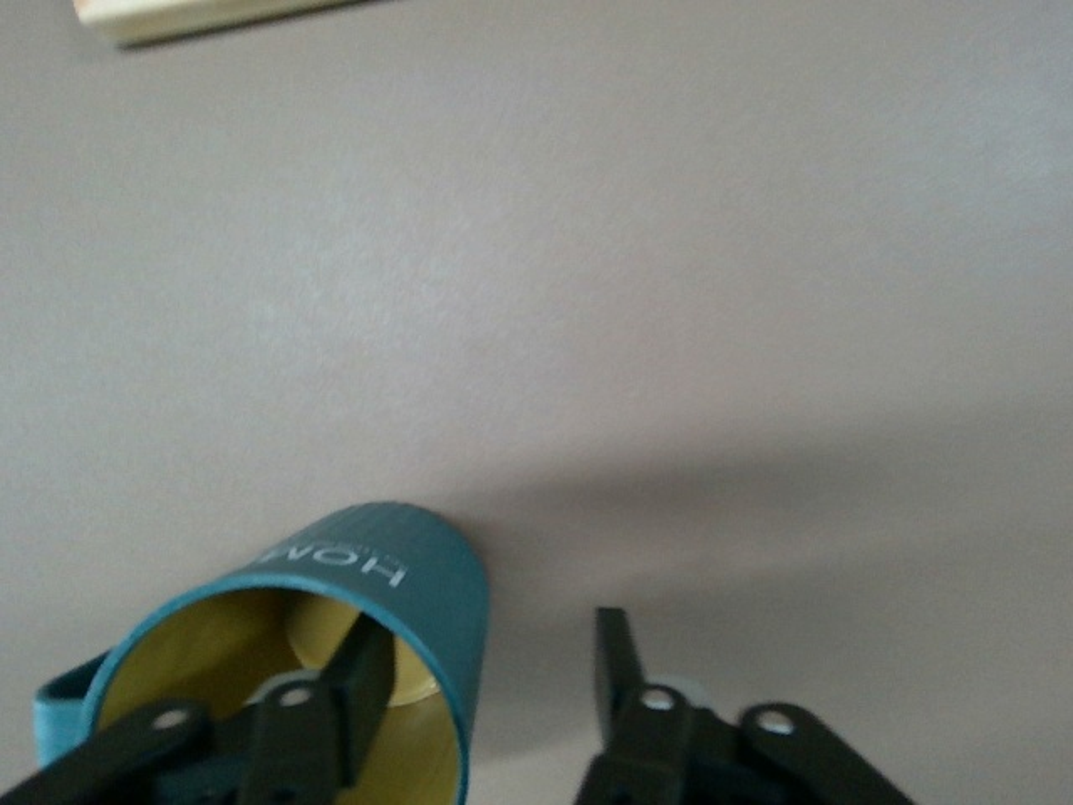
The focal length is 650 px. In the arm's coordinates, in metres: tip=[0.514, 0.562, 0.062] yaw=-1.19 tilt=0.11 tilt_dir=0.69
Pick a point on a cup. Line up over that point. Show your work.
Cup: at (396, 581)
Spot straight below the gripper: (514, 572)
Error right in the image ≈ -0.023 m
Error up in the image ≈ 0.018 m
Image right, in the arm's axes = (cos(yaw), sin(yaw)) = (cos(-1.19), sin(-1.19)) = (0.372, -0.928)
Image up, in the arm's axes = (-sin(yaw), cos(yaw)) = (0.928, 0.372)
Move = error right × image right + error up × image up = -0.023 × (0.372, -0.928) + 0.018 × (0.928, 0.372) = (0.008, 0.028) m
New position = tip + move = (0.514, 0.562) + (0.008, 0.028) = (0.522, 0.590) m
Distance to move = √(0.008² + 0.028²) = 0.029 m
Lined up before the move (within 0.02 m)? 0.029 ≥ 0.02, so no
